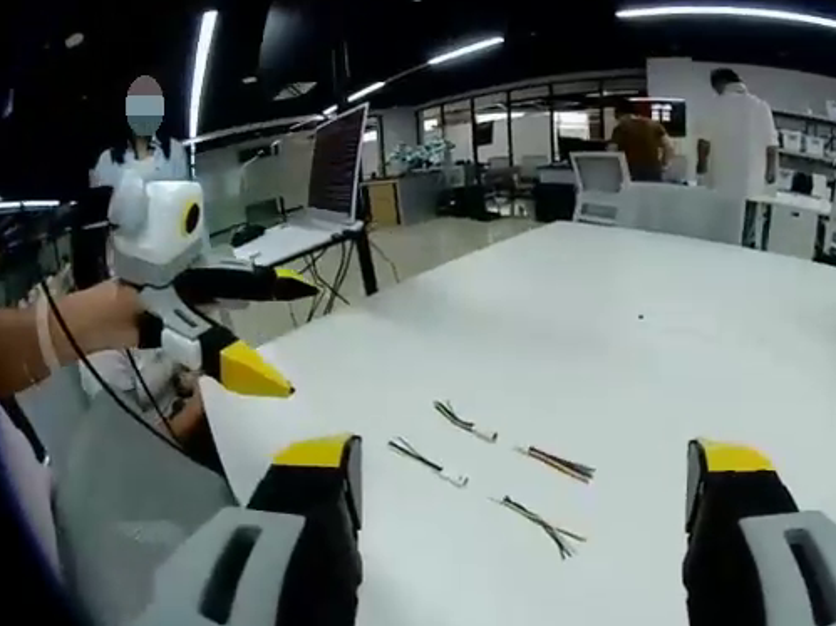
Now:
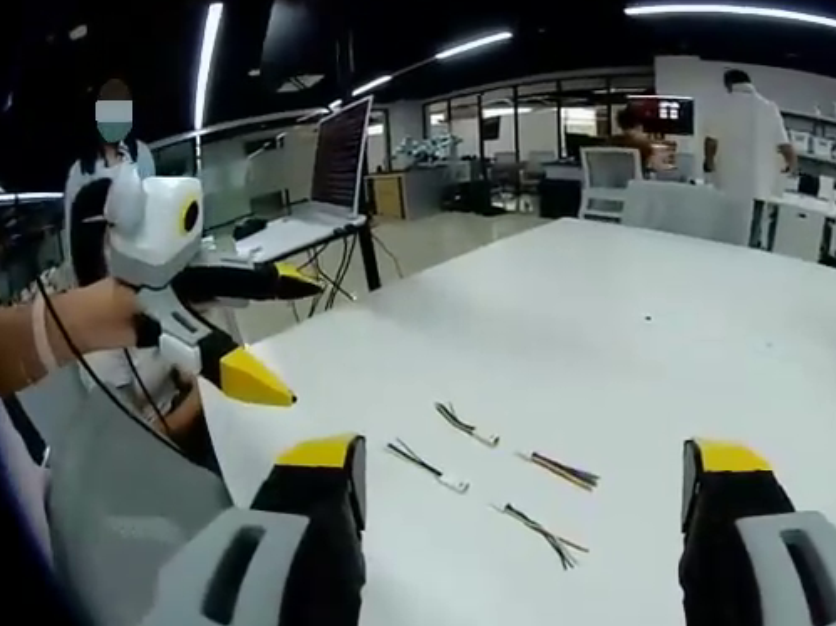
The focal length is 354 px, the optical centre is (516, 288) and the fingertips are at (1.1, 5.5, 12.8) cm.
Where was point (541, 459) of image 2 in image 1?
[538, 453]
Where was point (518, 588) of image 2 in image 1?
[518, 578]
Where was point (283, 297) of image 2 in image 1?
[282, 298]
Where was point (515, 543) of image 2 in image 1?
[513, 534]
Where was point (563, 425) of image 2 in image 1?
[559, 420]
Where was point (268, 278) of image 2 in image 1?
[267, 280]
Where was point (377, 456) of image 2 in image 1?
[375, 454]
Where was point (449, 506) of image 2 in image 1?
[449, 499]
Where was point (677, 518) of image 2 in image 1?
[681, 517]
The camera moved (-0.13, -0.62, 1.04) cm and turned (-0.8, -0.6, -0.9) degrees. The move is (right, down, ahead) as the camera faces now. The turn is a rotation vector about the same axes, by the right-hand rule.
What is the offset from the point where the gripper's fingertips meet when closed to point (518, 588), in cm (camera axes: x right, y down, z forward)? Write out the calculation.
In image 1: (518, 578)
Lens distortion: too large to triangulate
Depth ≈ 18.2 cm
Right of the camera ≈ 0.1 cm
Down from the camera ≈ 21.1 cm
From the fingertips = (right, down, depth) − fingertips = (0.1, 21.1, 18.2) − (1.1, 5.5, 12.8) = (-1.0, 15.6, 5.4) cm
Between the fingers? no
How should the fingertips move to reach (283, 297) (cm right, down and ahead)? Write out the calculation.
In image 1: (282, 298)
Lens distortion: too large to triangulate
Depth ≈ 26.2 cm
Right of the camera ≈ -20.5 cm
Down from the camera ≈ 0.7 cm
From the fingertips = (right, down, depth) − fingertips = (-20.5, 0.7, 26.2) − (1.1, 5.5, 12.8) = (-21.6, -4.8, 13.4) cm
Between the fingers? no
